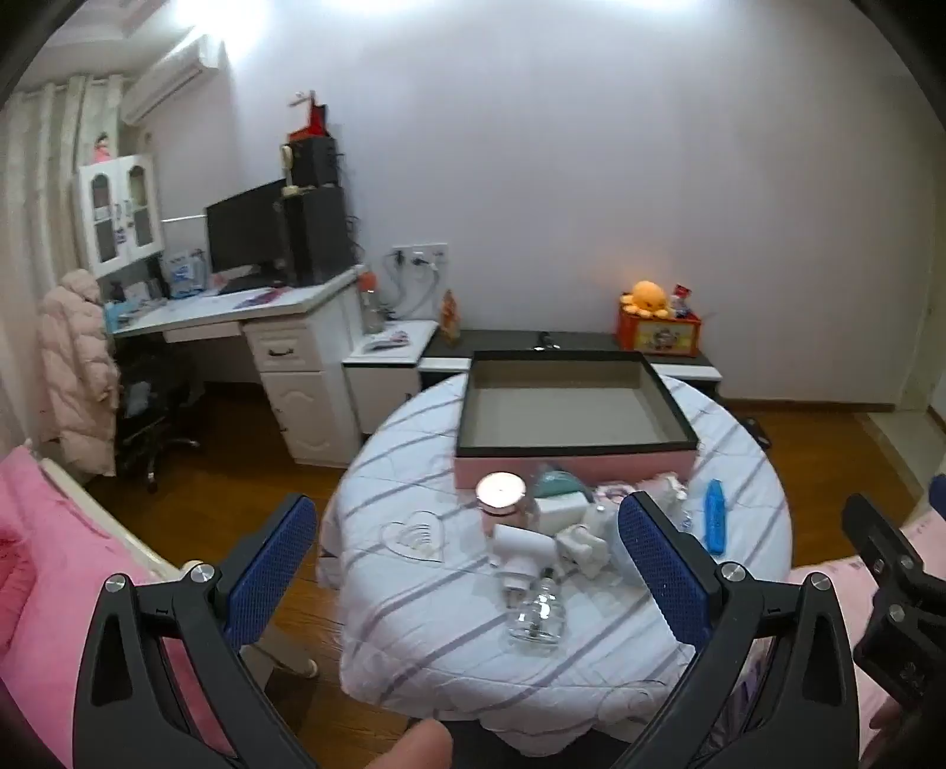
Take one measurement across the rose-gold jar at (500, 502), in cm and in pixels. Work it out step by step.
True size ≈ 4.3 cm
Edge pixels: (479, 507), (525, 497)
Size in pixels = √((525 - 479)² + (507 - 497)²) = 47 px
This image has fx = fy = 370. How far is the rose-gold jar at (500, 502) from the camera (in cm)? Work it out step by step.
Distance from the camera = focal length · true size / size in pixels = 370 · 4.3 / 47 = 33.9 cm
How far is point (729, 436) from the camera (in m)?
0.42
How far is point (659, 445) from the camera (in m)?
0.35
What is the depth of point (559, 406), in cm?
52.2
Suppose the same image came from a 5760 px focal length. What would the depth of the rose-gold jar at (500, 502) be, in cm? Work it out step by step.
Distance from the camera = focal length · true size / size in pixels = 5760 · 4.3 / 47 = 527.0 cm
